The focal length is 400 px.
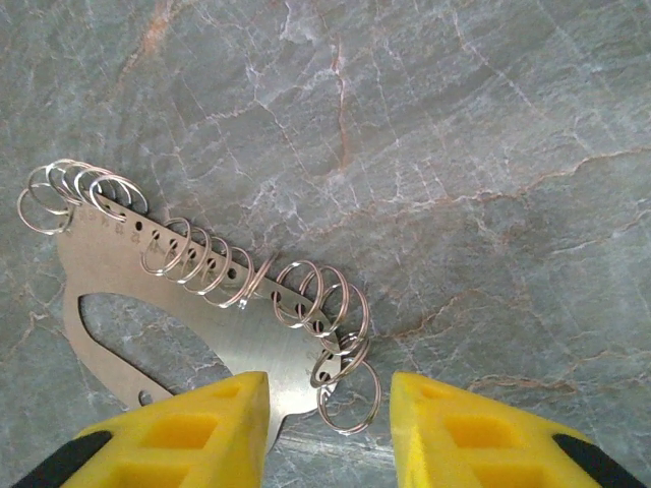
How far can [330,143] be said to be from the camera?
0.132 metres

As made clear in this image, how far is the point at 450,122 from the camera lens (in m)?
0.117

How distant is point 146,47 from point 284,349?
13.5 cm

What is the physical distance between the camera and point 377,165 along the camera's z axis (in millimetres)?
126

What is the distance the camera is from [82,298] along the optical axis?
184 mm

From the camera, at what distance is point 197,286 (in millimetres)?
155

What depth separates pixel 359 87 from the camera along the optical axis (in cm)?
12.8

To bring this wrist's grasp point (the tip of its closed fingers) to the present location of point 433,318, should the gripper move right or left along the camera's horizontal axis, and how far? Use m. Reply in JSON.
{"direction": "right", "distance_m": 0.031}

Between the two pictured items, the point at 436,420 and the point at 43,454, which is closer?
the point at 436,420

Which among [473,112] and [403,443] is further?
[473,112]

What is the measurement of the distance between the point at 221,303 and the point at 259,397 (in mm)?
73

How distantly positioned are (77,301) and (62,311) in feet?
0.045

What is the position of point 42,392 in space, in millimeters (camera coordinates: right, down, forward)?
(-145, 77, 198)

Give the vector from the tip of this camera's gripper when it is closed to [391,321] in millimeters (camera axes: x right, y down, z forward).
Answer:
(19, -9, 33)

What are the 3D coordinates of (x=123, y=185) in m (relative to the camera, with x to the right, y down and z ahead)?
(-0.088, -0.024, 0.169)

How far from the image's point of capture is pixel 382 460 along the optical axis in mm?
129

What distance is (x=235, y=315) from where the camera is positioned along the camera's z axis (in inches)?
5.84

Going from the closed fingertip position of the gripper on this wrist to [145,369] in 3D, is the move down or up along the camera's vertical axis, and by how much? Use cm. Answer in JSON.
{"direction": "down", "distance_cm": 2.0}

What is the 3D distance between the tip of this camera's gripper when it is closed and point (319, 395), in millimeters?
47

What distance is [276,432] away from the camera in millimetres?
144

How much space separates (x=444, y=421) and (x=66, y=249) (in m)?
0.188

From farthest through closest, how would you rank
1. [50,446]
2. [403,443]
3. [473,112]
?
1. [50,446]
2. [473,112]
3. [403,443]

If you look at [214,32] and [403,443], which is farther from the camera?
[214,32]

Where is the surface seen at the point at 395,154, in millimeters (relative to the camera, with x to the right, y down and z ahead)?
(20, -27, 124)

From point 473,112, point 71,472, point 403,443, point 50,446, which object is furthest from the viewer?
point 50,446

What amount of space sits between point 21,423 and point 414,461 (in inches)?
9.03

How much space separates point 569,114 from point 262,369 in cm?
12.6
